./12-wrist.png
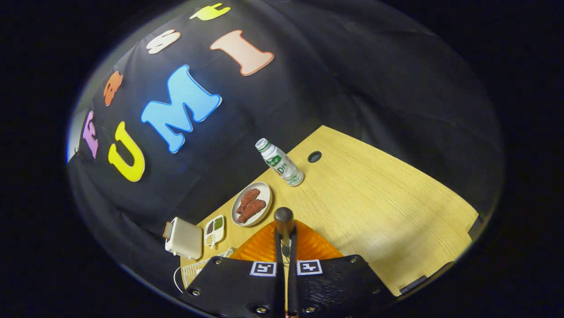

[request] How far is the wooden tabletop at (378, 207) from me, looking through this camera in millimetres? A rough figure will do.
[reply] 244 millimeters
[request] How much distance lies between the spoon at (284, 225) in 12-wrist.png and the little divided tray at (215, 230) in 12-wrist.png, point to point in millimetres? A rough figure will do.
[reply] 567 millimeters
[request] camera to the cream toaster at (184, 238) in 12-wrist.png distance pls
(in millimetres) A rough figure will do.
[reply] 445 millimeters
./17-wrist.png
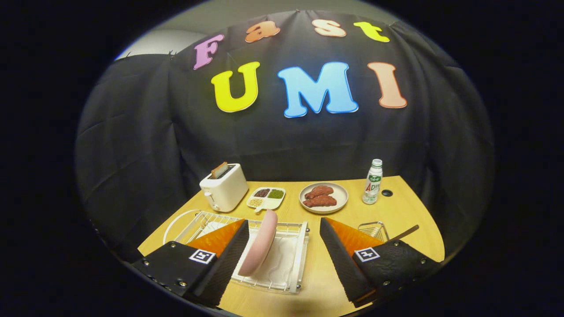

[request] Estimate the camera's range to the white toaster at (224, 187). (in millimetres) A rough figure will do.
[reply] 516 millimeters
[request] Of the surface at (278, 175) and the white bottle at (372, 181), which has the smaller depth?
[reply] the white bottle at (372, 181)
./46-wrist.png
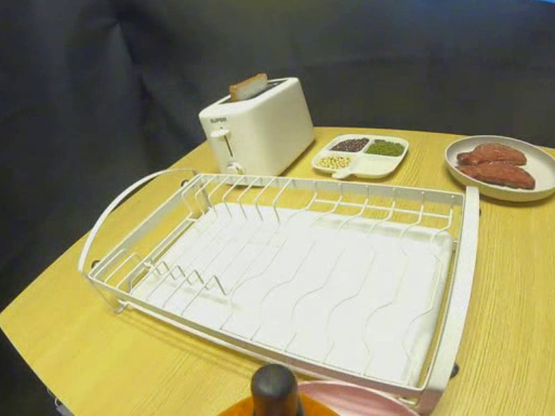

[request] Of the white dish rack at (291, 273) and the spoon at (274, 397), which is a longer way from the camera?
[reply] the white dish rack
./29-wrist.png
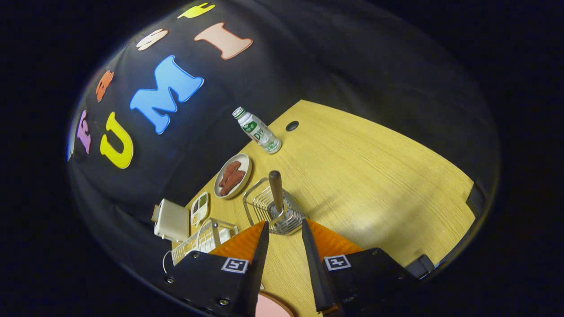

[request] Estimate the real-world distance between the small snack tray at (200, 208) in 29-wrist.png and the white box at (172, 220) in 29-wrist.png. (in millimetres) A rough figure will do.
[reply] 160 millimeters
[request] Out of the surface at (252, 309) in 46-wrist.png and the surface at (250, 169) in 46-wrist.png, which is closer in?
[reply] the surface at (252, 309) in 46-wrist.png
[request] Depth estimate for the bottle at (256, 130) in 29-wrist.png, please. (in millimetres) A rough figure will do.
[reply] 398 millimeters
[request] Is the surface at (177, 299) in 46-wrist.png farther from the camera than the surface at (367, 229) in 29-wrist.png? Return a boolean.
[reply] true
